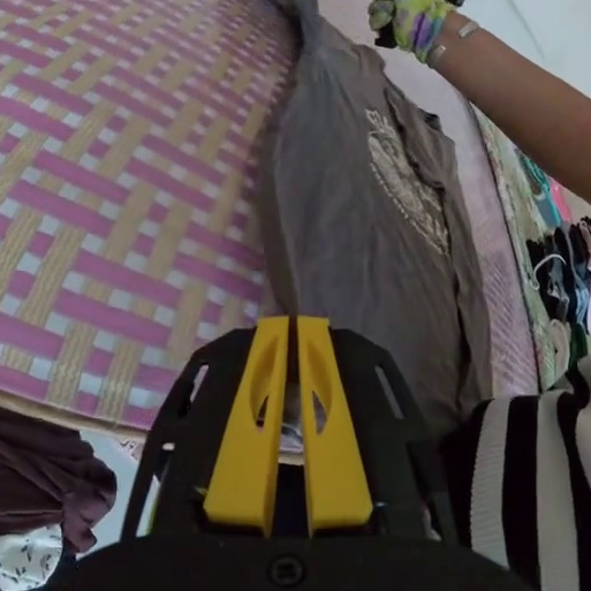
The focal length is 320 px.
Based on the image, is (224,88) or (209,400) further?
(224,88)

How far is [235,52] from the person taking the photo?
0.286 metres

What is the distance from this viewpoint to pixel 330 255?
28.6cm

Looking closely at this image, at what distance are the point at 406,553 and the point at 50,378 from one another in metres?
0.168

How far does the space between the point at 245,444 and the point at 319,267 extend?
0.213 m

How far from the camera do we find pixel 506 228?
907 millimetres

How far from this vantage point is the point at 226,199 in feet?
0.760

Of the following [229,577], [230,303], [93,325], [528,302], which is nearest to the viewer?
[229,577]

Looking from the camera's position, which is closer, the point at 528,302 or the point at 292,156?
the point at 292,156

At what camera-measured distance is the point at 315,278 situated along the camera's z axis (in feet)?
0.876

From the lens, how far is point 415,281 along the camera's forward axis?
14.68 inches

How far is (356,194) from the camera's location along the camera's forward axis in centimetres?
33.7

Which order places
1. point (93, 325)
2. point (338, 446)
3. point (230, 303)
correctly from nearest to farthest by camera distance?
point (338, 446) < point (93, 325) < point (230, 303)

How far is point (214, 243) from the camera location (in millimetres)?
216

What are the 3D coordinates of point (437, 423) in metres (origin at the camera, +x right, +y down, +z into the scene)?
(0.163, 0.145, 0.332)

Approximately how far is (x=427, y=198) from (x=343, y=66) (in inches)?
9.62

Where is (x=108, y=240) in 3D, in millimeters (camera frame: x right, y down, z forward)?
(-108, -33, 169)

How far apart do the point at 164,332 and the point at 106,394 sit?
4.9 cm

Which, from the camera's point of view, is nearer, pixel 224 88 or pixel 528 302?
pixel 224 88

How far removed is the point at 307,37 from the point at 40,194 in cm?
41.0

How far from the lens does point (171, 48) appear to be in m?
0.232

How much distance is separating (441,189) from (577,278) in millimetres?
672

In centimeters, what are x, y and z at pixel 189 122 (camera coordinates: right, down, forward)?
(-8.2, -13.5, 22.6)
